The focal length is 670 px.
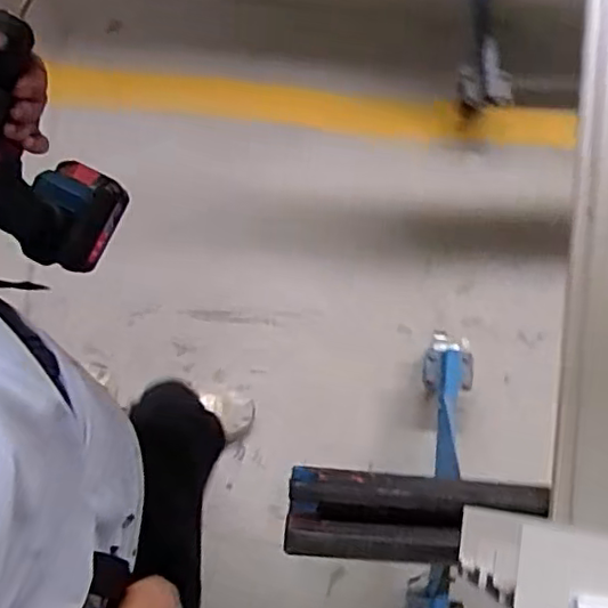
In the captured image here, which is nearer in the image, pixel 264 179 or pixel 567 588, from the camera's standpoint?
pixel 567 588

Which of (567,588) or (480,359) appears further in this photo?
(480,359)

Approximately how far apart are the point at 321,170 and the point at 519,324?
60.8 cm

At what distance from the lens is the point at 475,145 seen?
1700 millimetres

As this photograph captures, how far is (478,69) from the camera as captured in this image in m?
1.649

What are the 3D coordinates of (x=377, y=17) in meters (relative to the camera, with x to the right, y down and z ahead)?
(0.184, -0.722, 1.699)

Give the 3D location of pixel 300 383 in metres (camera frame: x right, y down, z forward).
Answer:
(-0.008, 0.183, 1.533)

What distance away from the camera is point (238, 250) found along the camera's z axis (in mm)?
1608

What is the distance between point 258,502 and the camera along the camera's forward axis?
1.486 m

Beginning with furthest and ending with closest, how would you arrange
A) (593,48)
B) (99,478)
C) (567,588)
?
(593,48), (99,478), (567,588)

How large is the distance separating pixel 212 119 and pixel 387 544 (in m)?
1.288

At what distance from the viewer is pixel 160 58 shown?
1.788 meters

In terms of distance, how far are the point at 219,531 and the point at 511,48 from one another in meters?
1.369

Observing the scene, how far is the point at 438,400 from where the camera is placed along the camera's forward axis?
1482 mm

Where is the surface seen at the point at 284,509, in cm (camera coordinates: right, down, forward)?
(-4.3, 45.2, 147.6)

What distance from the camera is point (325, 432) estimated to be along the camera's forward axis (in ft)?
4.954

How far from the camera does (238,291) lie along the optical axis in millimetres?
1574

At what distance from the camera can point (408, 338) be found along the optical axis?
1.563 metres

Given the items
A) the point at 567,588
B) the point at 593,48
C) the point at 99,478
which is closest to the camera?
the point at 567,588

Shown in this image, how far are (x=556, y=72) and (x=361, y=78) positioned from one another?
49.5 centimetres

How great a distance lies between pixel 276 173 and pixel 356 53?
0.389m

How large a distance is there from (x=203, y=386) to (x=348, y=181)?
24.19 inches

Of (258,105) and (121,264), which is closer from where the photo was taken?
(121,264)
